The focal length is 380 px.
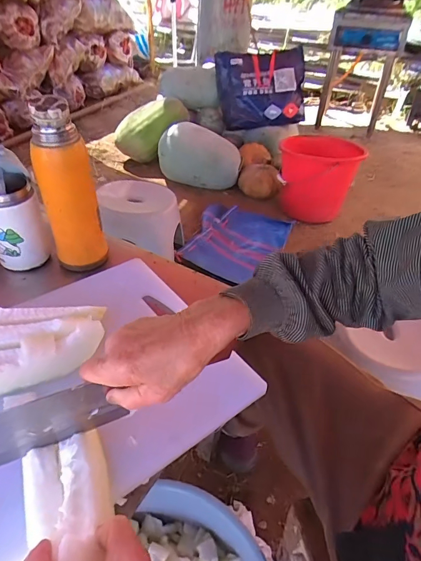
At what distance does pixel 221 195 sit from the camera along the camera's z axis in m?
1.99

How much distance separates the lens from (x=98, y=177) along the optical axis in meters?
2.10

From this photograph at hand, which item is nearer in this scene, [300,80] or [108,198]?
[108,198]

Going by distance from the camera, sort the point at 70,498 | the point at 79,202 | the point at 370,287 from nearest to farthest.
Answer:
the point at 70,498 < the point at 370,287 < the point at 79,202

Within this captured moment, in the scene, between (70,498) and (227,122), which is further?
(227,122)

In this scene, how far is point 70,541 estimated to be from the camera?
0.879 ft

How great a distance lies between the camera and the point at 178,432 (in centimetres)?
42.1

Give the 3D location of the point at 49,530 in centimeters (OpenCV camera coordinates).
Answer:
(-12.8, 19.9, 29.9)

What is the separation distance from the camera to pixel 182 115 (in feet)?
7.37

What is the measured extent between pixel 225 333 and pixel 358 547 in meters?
0.26

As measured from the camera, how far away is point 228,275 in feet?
4.71

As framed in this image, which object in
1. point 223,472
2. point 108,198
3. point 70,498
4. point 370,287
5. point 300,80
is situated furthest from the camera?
point 300,80

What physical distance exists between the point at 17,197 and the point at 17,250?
0.289 feet

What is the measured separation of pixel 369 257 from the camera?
356 millimetres

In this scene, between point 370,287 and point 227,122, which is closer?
point 370,287

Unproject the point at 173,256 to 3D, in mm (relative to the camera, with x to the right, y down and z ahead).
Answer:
(-147, -95, 1488)

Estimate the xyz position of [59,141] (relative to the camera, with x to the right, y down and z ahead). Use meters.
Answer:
(-0.205, -0.188, 0.510)

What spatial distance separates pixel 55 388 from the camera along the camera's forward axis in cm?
45.6

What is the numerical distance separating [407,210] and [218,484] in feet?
6.21

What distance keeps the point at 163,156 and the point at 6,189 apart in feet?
4.77

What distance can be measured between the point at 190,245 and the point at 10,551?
1278 millimetres

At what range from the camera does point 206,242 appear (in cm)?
154.6

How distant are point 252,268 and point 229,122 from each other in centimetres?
116.8
